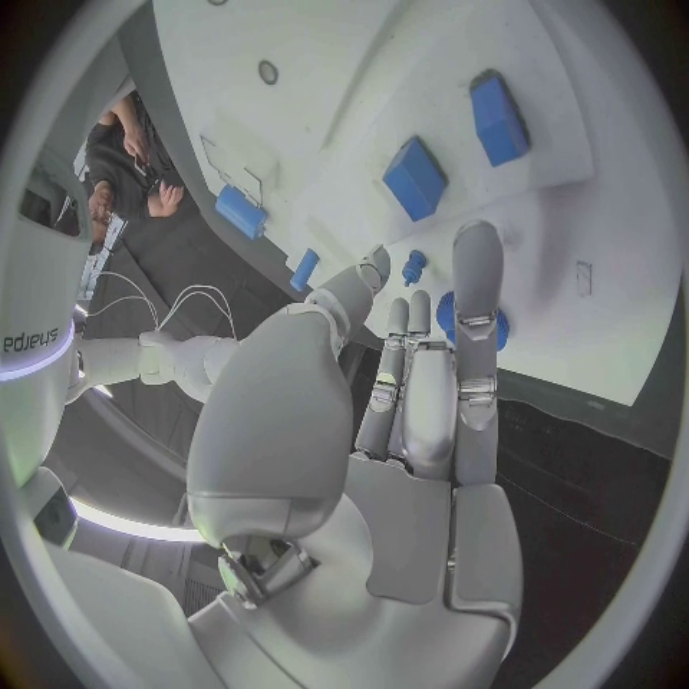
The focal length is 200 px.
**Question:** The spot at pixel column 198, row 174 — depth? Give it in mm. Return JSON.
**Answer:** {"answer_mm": 212}

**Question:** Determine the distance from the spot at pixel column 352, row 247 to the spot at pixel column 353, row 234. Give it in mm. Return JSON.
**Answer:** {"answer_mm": 16}

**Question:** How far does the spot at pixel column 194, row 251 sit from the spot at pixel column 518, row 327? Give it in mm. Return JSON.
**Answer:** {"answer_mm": 1383}

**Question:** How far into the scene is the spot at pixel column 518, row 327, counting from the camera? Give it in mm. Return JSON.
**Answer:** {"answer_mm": 108}

